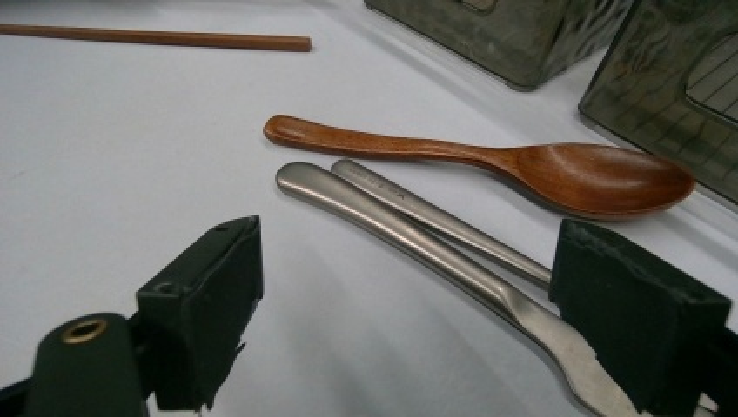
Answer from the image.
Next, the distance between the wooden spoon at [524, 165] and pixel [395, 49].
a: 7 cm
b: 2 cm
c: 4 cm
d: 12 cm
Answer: d: 12 cm
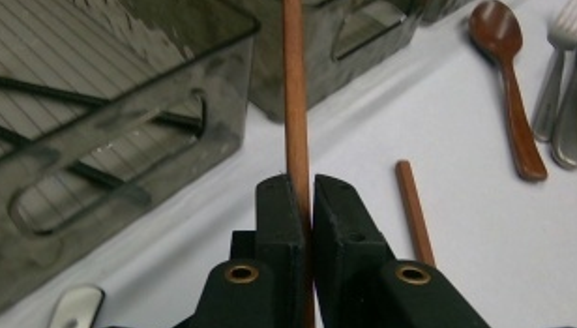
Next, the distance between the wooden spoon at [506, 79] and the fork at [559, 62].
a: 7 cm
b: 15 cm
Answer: a: 7 cm
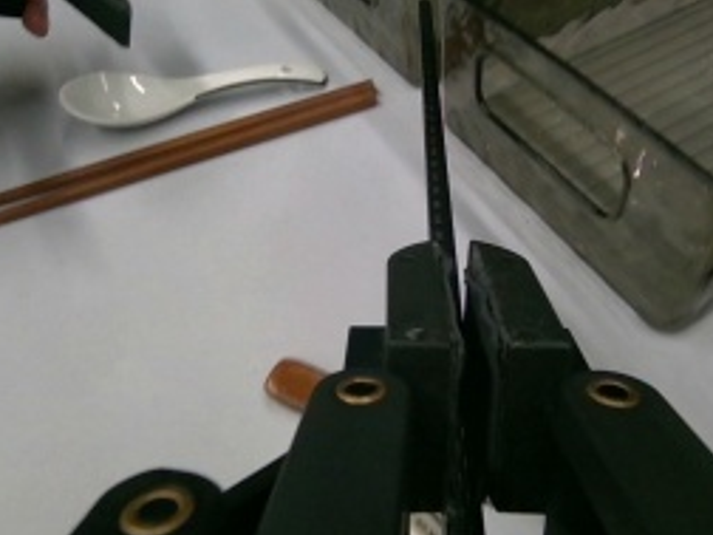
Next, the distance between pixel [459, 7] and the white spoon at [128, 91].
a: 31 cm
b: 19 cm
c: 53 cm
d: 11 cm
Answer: b: 19 cm
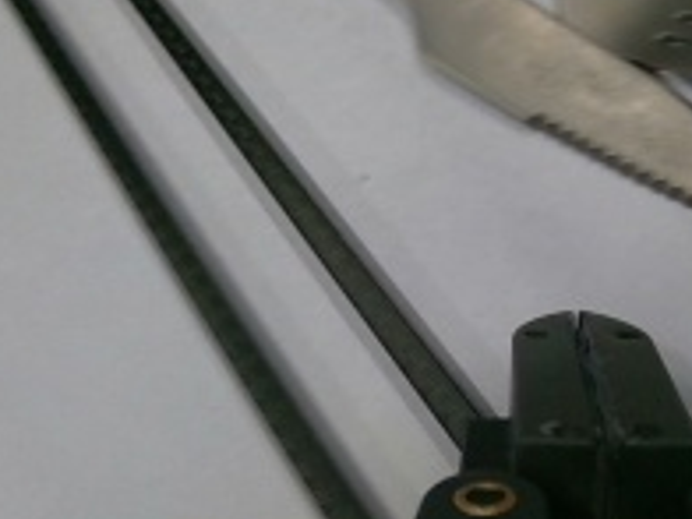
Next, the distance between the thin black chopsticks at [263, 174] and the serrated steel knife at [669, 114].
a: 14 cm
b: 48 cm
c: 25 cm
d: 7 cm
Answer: d: 7 cm
